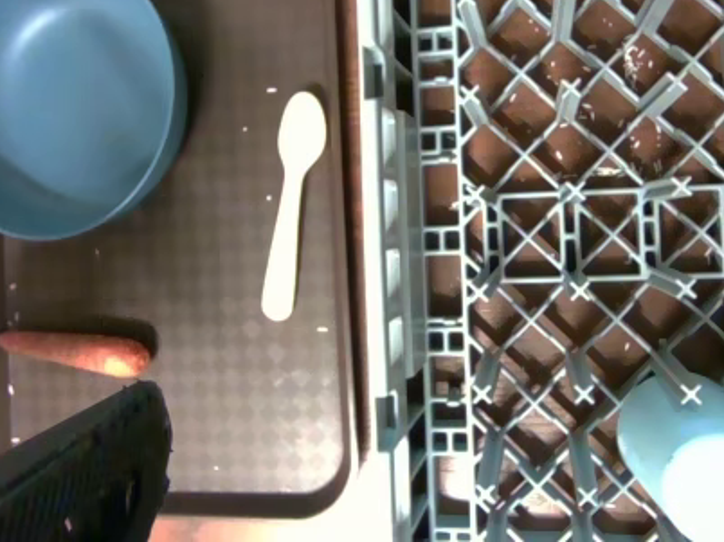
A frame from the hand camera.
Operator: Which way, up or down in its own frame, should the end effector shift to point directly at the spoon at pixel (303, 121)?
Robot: Go down.
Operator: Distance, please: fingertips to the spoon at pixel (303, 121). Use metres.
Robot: The spoon is 0.345 m away.
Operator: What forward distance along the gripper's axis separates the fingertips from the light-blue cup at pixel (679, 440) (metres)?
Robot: Still 0.143 m.
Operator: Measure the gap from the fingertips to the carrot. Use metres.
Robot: Around 0.405 m to the carrot.
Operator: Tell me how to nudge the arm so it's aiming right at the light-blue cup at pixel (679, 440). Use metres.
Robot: It needs 0.115 m right and 0.149 m down.
